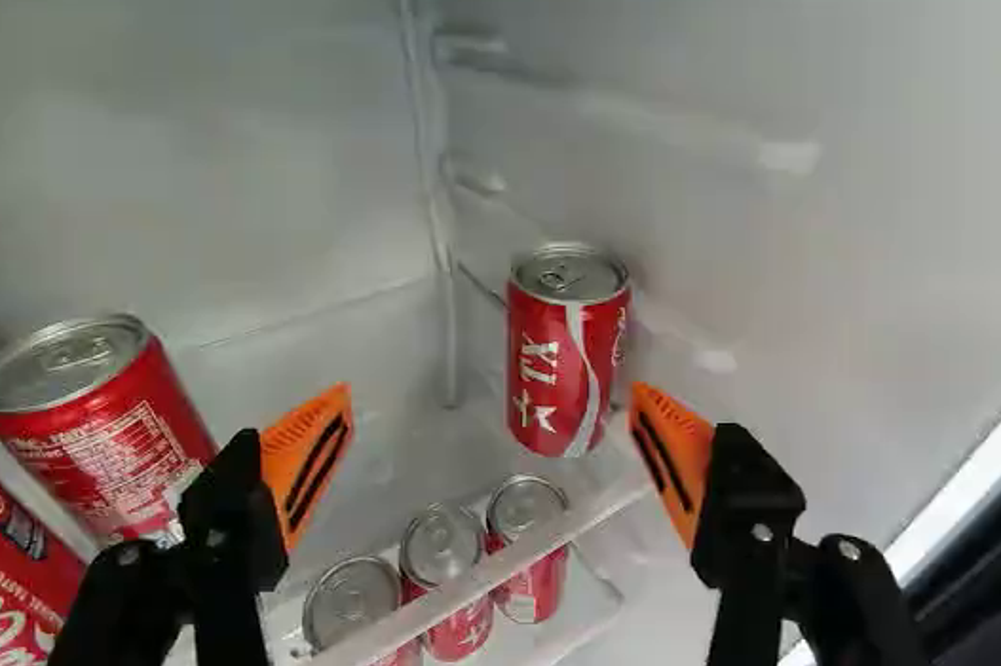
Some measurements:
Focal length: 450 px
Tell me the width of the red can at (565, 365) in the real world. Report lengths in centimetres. 5.5
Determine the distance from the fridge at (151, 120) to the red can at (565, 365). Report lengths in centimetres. 29.2
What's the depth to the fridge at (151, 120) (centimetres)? 27.7
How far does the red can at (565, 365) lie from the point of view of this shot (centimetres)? 20.4
